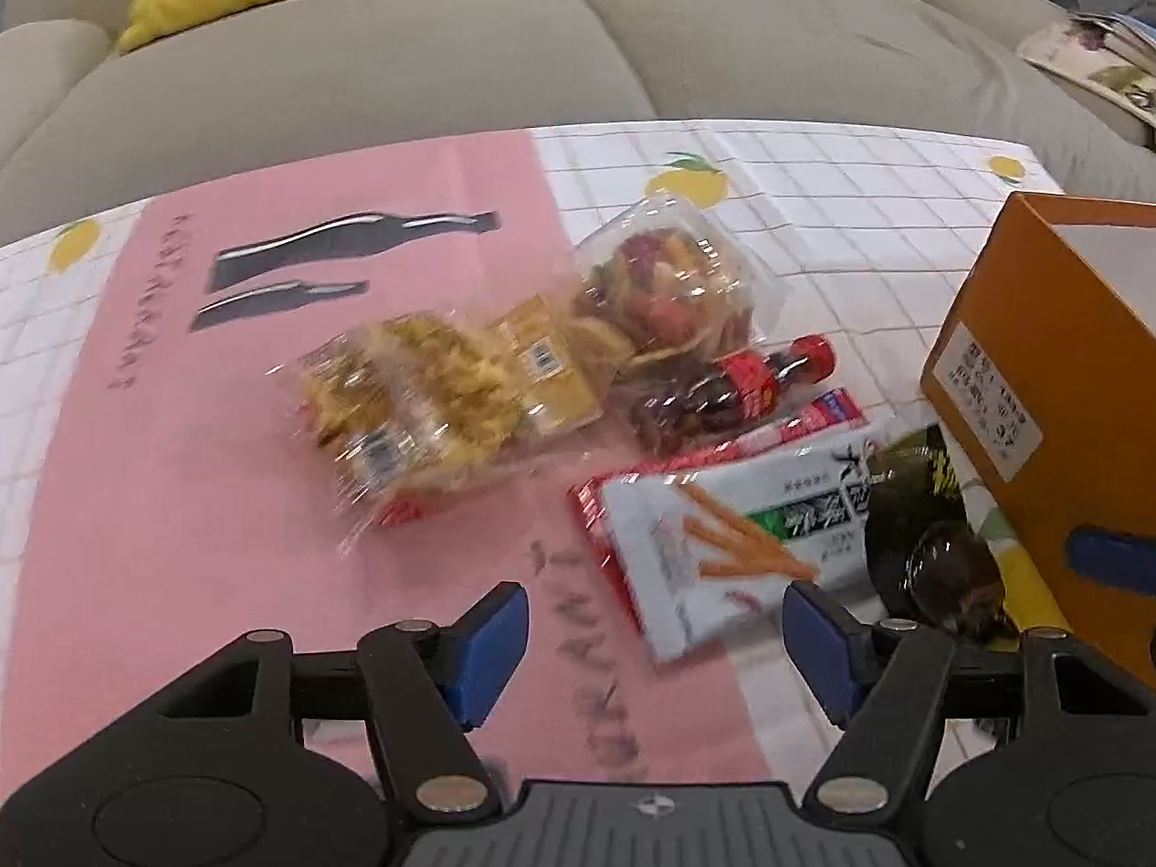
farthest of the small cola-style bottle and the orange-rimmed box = The small cola-style bottle
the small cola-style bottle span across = 3.1 cm
